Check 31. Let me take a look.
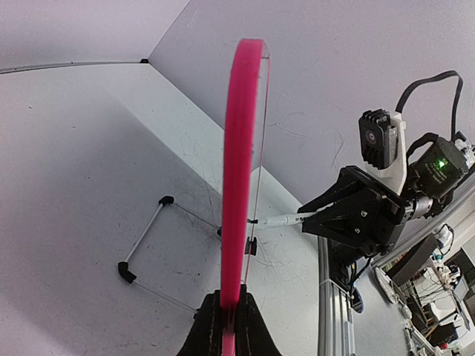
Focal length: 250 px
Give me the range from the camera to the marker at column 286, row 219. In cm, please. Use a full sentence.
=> The distance from the camera to the marker at column 286, row 219 comes out to 22.6 centimetres.
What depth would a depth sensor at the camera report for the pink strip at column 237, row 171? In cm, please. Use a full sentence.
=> From the lens, the pink strip at column 237, row 171 is about 6.1 centimetres away.
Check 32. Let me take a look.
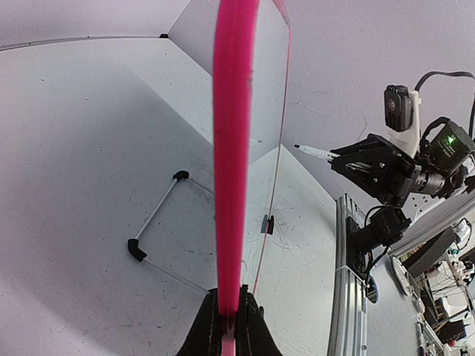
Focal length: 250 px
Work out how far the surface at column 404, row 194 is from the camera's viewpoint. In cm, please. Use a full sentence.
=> In camera coordinates, the surface at column 404, row 194 has a depth of 26.2 centimetres.
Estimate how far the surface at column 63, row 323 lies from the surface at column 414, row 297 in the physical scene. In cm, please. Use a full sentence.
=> The distance from the surface at column 414, row 297 to the surface at column 63, row 323 is 104.1 centimetres.
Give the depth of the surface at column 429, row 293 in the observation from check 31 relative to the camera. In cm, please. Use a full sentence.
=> Looking through the camera, the surface at column 429, row 293 in the observation from check 31 is about 225.3 centimetres away.
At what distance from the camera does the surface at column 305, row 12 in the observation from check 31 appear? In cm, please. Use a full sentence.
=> The depth at the surface at column 305, row 12 in the observation from check 31 is 56.9 centimetres.
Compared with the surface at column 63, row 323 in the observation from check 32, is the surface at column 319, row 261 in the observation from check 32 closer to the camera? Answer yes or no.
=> no
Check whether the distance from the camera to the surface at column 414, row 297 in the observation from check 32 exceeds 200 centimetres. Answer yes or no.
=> no
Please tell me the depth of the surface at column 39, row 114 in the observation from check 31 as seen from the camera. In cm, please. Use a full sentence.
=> The estimated depth of the surface at column 39, row 114 in the observation from check 31 from the camera is 29.0 centimetres.
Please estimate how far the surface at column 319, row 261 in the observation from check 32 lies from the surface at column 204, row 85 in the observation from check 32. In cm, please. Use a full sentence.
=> As the crow flies, the surface at column 319, row 261 in the observation from check 32 to the surface at column 204, row 85 in the observation from check 32 is 48.9 centimetres.
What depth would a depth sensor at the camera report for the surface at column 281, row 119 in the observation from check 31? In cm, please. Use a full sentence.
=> The camera sees the surface at column 281, row 119 in the observation from check 31 at a depth of 68.8 centimetres.
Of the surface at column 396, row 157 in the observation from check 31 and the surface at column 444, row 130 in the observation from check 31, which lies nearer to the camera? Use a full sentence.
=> Of the surface at column 396, row 157 in the observation from check 31 and the surface at column 444, row 130 in the observation from check 31, the camera is closer to the surface at column 396, row 157 in the observation from check 31.
